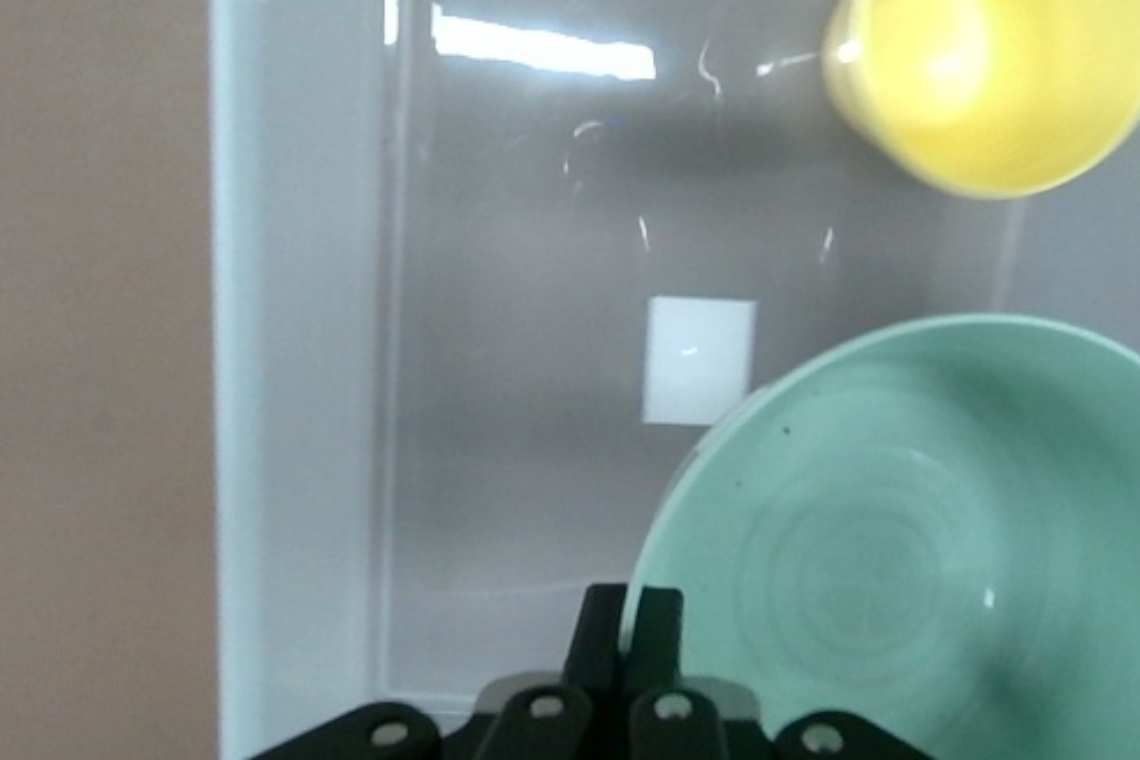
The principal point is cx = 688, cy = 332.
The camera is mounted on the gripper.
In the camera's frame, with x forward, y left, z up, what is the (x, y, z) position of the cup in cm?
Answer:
[28.0, -10.0, 9.8]
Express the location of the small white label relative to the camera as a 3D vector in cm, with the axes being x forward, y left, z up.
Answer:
[31.7, -0.4, -1.0]
